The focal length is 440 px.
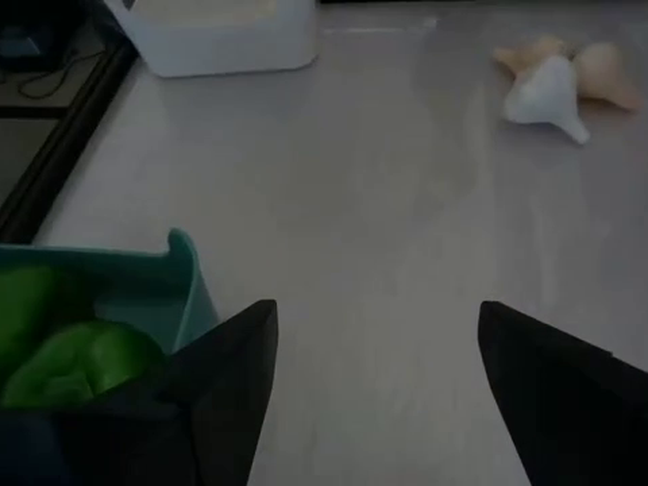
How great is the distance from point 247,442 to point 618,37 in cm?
52.0

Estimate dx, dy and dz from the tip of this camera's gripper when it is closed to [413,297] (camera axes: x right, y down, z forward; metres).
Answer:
(0.049, 0.019, 0.199)

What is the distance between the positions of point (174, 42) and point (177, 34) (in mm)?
10

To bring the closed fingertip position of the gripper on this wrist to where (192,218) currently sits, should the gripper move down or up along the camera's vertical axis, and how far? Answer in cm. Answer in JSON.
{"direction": "up", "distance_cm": 4.1}

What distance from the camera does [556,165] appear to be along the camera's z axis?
35.1 centimetres

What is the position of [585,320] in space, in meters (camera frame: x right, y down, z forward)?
(0.174, 0.052, 0.281)

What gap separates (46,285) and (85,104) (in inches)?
10.48

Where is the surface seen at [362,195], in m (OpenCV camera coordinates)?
(0.032, -0.040, 0.363)

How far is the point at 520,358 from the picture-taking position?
0.084 m

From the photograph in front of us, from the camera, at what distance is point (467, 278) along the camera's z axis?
31.0cm

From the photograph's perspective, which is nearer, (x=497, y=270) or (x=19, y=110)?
(x=497, y=270)

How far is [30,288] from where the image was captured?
258 mm

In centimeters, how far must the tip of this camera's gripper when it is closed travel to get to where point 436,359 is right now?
19.1

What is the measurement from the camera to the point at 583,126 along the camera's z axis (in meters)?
0.357

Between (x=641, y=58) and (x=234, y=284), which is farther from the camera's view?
(x=641, y=58)

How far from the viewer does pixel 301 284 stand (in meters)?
0.326

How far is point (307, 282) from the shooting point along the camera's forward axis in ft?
1.069

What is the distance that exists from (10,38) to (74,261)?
2.175 meters

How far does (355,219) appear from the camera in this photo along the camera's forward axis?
1.150 feet

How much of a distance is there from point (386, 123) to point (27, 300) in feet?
1.003

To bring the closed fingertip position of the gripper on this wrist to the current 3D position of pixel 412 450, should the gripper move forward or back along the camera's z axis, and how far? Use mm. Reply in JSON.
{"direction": "forward", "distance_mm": 146}

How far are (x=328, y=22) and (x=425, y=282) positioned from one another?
345 mm

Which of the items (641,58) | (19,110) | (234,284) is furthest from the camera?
(19,110)

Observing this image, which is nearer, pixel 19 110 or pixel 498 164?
pixel 498 164

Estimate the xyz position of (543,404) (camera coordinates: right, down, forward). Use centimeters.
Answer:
(4.0, 2.9, 7.7)

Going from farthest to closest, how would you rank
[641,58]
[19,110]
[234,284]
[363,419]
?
1. [19,110]
2. [641,58]
3. [234,284]
4. [363,419]

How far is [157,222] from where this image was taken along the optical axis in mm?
377
